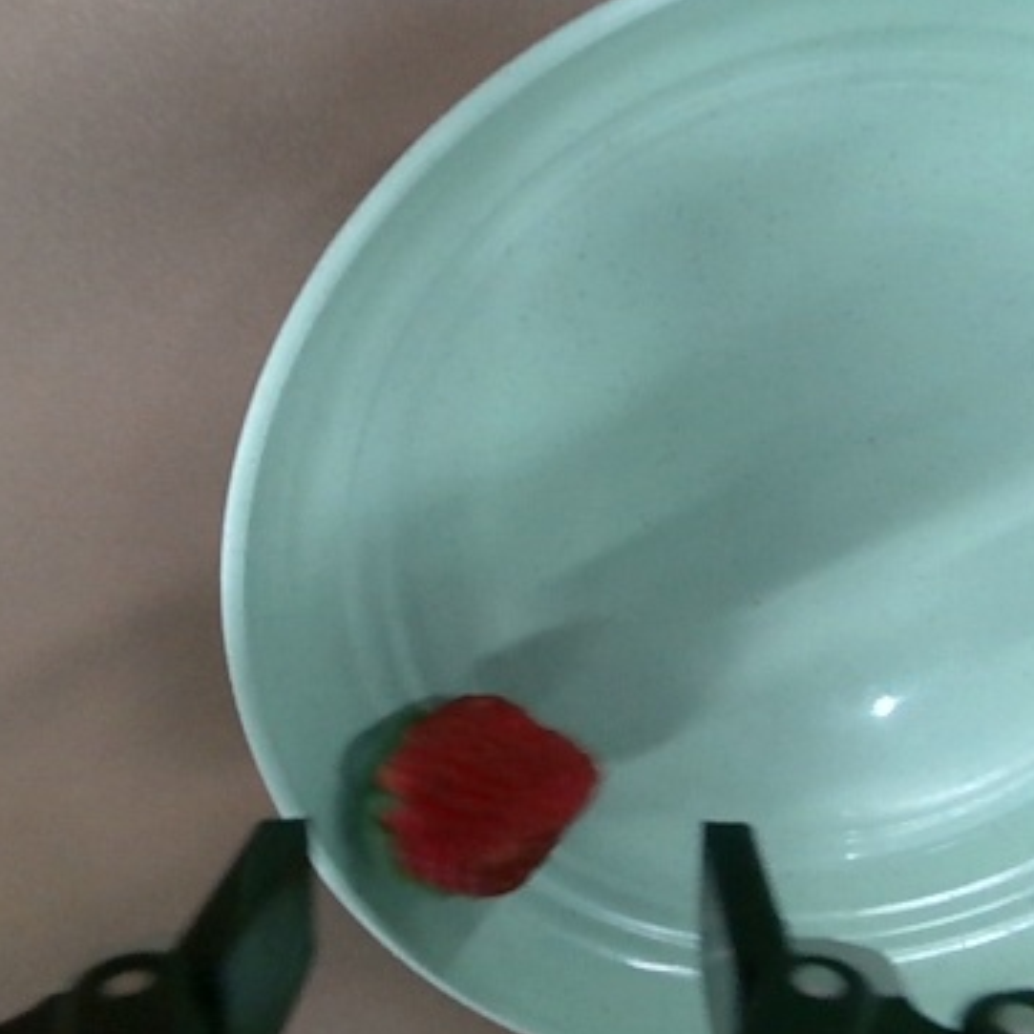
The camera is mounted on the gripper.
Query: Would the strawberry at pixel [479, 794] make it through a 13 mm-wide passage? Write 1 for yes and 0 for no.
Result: 0
